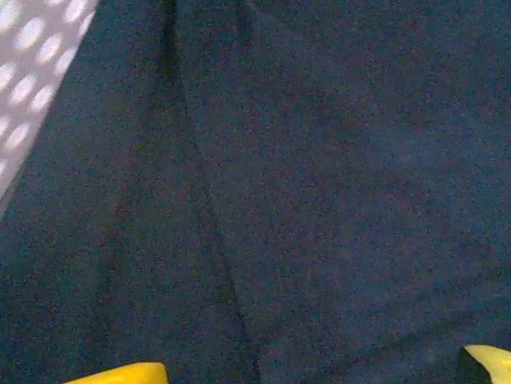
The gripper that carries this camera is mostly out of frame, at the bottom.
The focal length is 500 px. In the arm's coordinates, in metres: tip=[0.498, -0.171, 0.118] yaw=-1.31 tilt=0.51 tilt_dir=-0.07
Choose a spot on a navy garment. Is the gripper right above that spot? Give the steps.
Navy garment: at (314, 175)
Going straight down, the gripper lands at: (266, 288)
Error right in the picture: about 0.019 m
Error up in the picture: about 0.044 m
Picture right, in the arm's axes = (cos(yaw), sin(yaw)) = (cos(-1.31), sin(-1.31)) = (0.258, -0.966)
Picture up, in the arm's axes = (-sin(yaw), cos(yaw)) = (0.966, 0.258)
Move = error right * picture right + error up * picture up = 0.019 * (0.258, -0.966) + 0.044 * (0.966, 0.258) = (0.047, -0.007) m
Target = tip + move = (0.498, -0.171) + (0.047, -0.007) = (0.545, -0.178) m
Distance to move = sqrt(0.047^2 + (-0.007)^2) = 0.048 m
Lined up (within 0.02 m)? 0.048 >= 0.02, so no
